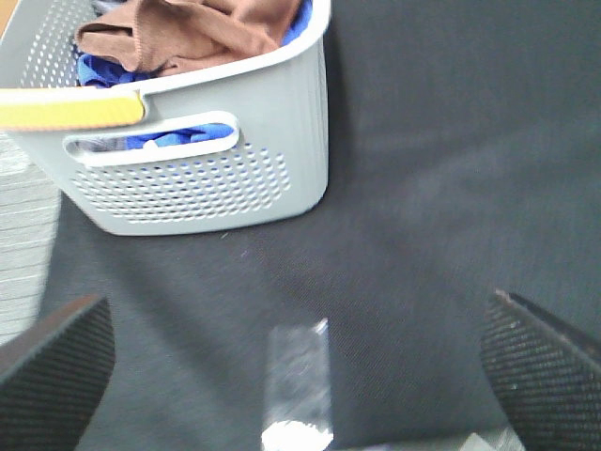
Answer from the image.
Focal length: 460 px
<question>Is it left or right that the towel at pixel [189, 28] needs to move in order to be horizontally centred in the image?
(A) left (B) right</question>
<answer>B</answer>
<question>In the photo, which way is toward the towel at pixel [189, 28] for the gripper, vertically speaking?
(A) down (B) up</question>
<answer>B</answer>
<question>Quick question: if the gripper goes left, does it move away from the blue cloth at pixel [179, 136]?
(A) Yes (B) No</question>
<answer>B</answer>
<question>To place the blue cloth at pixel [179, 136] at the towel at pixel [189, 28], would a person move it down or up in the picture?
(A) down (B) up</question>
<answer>B</answer>
